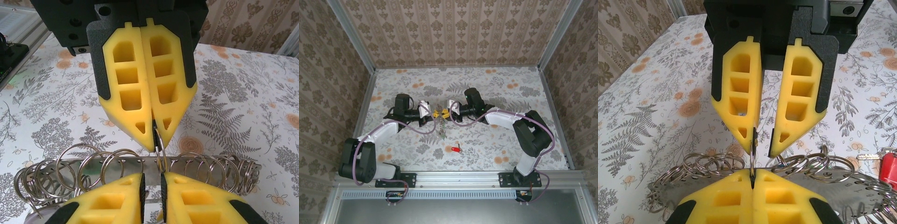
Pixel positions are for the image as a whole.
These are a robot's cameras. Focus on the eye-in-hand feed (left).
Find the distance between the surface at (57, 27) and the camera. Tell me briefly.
Maybe 4.2 in.
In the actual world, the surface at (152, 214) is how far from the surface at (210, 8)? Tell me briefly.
They're about 22.1 in apart.
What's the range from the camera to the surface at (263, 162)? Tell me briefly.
11.0 in from the camera.
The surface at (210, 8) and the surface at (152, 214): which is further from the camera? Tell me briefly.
The surface at (210, 8) is deeper.
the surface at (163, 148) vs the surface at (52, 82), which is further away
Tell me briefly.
The surface at (52, 82) is further away.
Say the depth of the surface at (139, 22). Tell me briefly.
The surface at (139, 22) sits about 3.6 in away.
